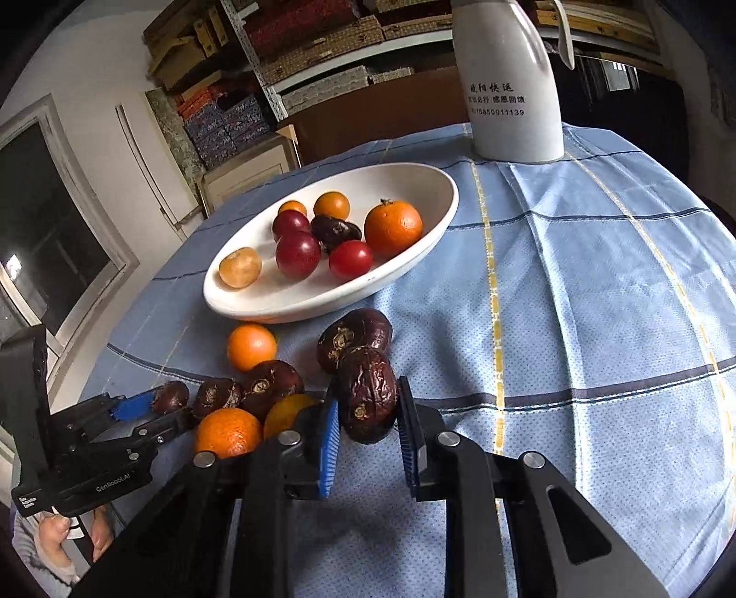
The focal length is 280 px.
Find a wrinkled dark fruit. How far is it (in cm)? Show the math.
Pixel: (364, 326)
Edge pixels: (317, 353), (389, 322)
Size in pixels = sqrt((389 - 317)^2 + (353 - 322)^2) = 78 px
Physical size ≈ 4.6 cm
Depth = focal length * physical size / size in pixels = 280 * 4.6 / 78 = 16.5 cm
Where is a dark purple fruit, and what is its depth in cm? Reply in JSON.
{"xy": [215, 393], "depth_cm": 15.7}
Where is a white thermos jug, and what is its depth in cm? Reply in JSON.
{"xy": [499, 123], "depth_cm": 27.3}
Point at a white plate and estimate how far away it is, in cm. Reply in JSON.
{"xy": [274, 297], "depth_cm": 23.3}
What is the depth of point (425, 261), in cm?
21.7
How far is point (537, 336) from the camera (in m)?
0.140
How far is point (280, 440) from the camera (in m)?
0.075
